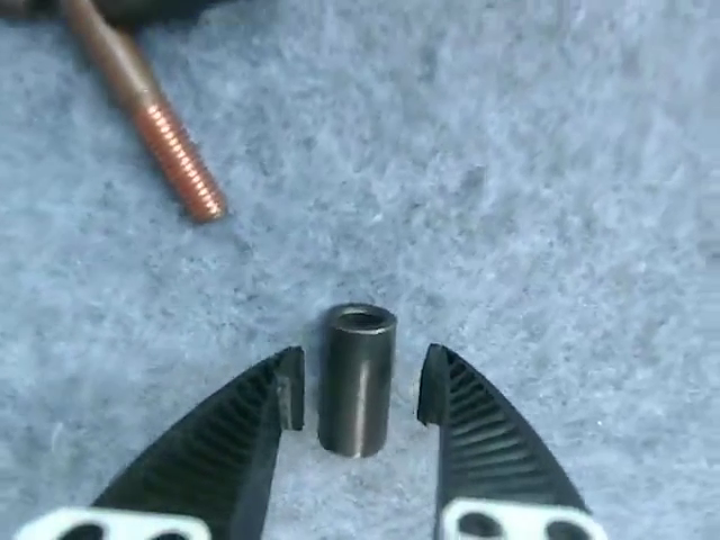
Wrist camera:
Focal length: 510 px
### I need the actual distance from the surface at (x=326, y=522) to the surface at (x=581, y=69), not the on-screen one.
Just about 14.0 cm.

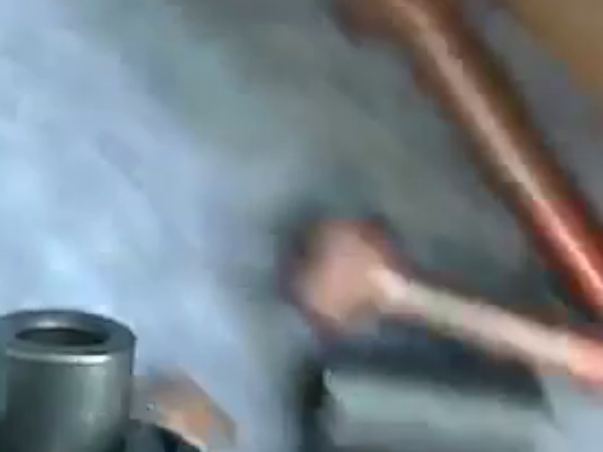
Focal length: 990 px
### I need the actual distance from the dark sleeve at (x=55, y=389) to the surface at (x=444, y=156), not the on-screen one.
Just about 7.6 cm.

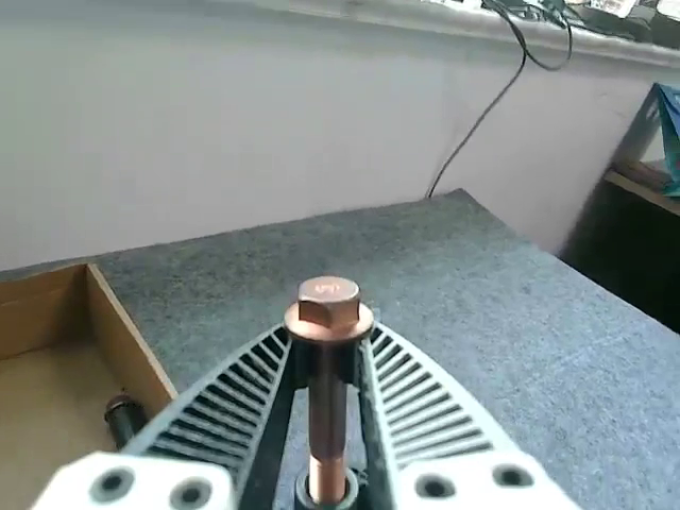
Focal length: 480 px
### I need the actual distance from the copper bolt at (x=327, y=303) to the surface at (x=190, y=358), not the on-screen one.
Just about 28.9 cm.

